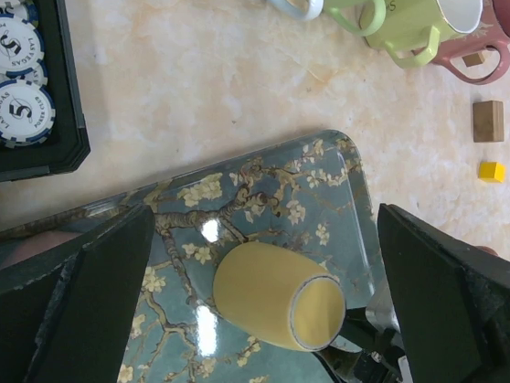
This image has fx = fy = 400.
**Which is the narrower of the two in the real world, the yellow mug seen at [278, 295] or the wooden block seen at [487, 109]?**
The wooden block.

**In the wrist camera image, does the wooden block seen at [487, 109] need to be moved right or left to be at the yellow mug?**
Left.

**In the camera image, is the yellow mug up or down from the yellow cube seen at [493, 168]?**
Down.

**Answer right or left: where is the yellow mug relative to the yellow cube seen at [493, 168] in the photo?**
Left.

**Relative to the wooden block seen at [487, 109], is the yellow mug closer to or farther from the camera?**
Closer.

